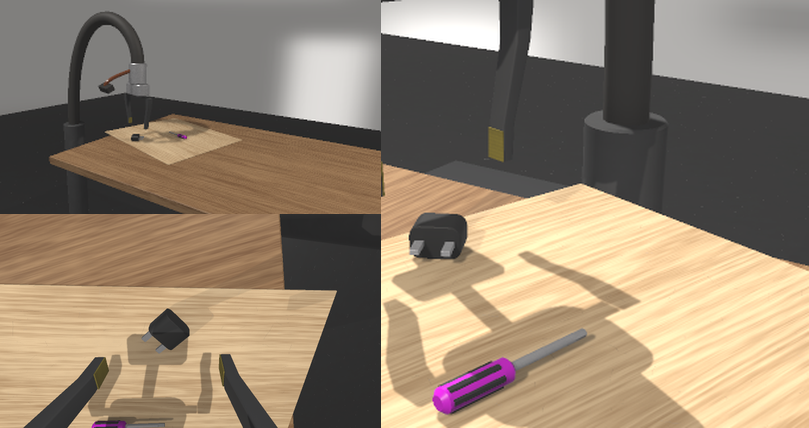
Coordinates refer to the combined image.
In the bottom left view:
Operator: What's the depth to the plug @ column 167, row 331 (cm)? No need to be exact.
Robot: 21 centimetres.
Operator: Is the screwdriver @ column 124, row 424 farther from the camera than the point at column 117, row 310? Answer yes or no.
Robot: Yes.
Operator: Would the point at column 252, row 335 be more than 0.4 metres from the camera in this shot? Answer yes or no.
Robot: No.
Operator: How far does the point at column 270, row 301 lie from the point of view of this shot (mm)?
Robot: 225 millimetres.
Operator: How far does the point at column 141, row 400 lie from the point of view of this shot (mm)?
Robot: 287 millimetres.
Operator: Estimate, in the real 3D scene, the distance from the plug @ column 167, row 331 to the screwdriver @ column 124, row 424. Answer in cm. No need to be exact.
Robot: 18 centimetres.
